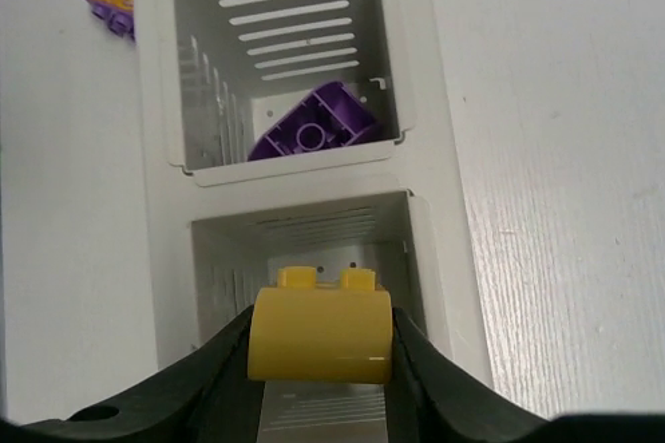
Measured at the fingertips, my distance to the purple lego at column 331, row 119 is 0.126 meters.
